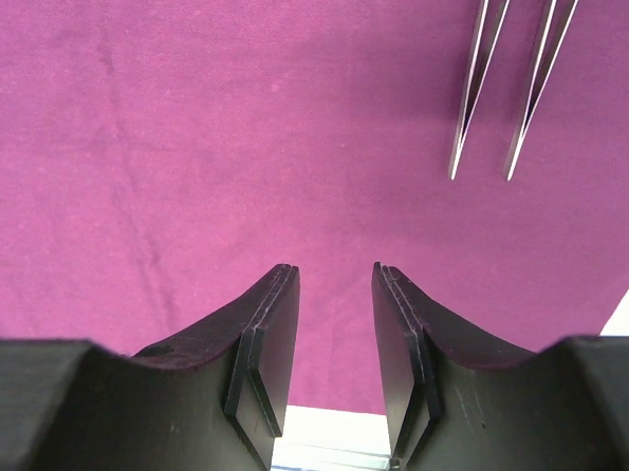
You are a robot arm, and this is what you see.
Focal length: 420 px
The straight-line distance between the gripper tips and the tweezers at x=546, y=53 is 0.135 m.
